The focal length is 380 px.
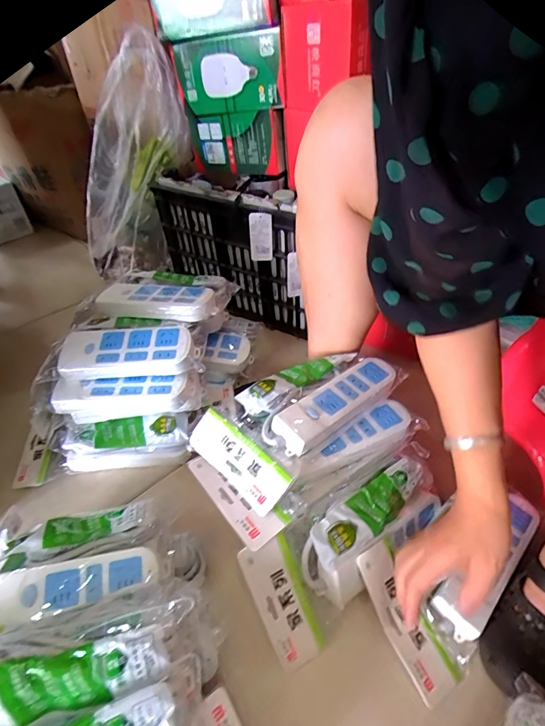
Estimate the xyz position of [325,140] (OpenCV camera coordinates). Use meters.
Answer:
(0.057, -0.240, 0.416)

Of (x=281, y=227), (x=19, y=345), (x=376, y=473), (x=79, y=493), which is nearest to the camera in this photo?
(x=376, y=473)

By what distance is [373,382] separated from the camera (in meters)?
0.53

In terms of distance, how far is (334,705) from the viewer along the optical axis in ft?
1.32

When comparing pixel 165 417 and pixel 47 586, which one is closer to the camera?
pixel 47 586

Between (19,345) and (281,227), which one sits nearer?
(281,227)

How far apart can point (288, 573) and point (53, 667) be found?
0.730 feet

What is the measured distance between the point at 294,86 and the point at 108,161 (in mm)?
442

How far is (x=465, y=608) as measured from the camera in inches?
14.24

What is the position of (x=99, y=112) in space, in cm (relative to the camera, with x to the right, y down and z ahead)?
(-35.5, -51.3, 78.9)

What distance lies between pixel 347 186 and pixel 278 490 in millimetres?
342

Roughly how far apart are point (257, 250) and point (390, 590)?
0.57 meters

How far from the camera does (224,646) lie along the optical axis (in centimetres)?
42.8

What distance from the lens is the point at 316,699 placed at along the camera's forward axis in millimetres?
405

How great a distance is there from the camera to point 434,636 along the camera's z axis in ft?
1.41

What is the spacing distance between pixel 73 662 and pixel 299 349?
62.8 centimetres

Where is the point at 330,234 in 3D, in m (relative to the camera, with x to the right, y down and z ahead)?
(0.067, -0.150, 0.447)

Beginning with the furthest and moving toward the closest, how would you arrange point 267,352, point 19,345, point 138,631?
1. point 19,345
2. point 267,352
3. point 138,631

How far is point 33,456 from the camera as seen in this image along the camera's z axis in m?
0.62

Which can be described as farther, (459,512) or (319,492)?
(319,492)

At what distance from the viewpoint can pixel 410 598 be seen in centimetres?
36.6

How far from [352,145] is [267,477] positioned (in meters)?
0.37

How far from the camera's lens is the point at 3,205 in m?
1.13
